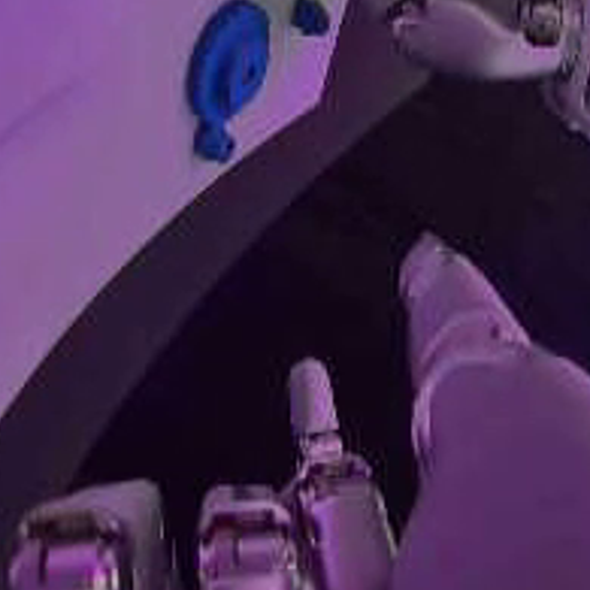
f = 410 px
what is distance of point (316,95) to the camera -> 39.5 centimetres
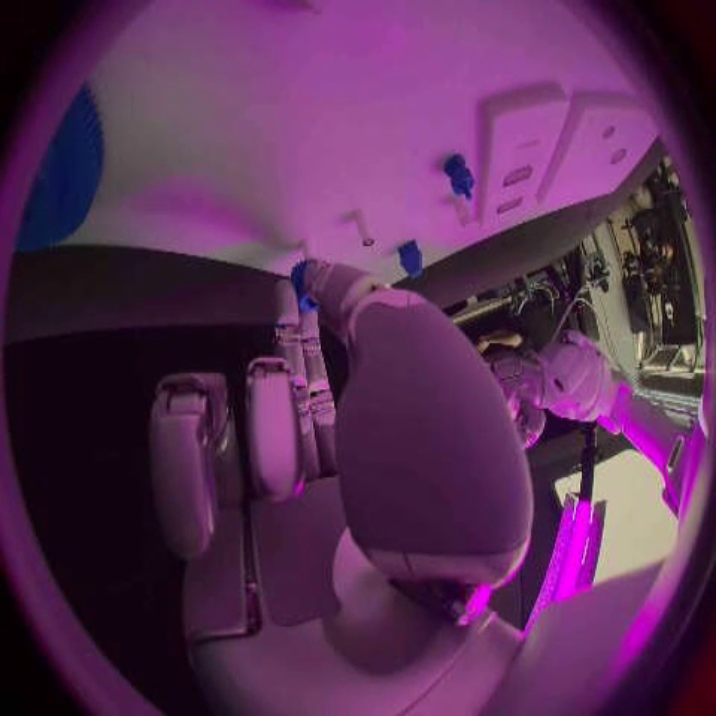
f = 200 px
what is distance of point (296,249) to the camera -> 13.6 centimetres
